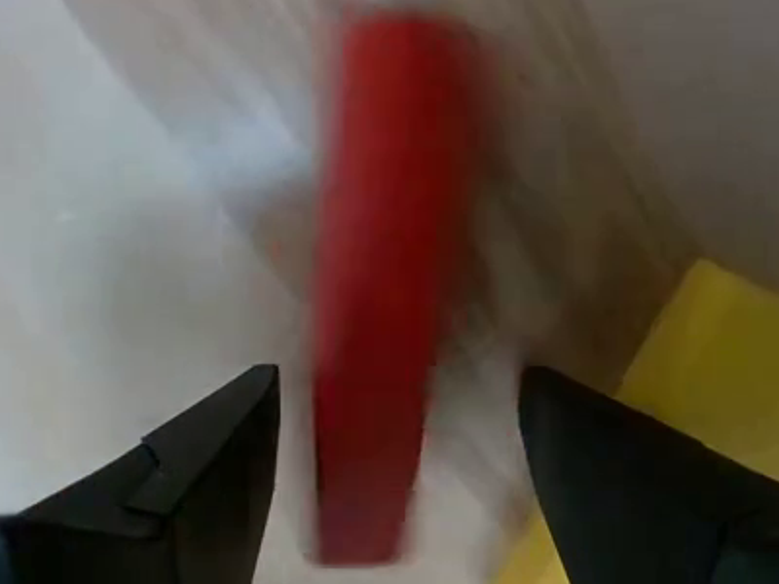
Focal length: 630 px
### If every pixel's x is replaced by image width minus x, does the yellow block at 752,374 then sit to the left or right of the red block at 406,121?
left

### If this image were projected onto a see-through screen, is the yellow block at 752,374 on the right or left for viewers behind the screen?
left

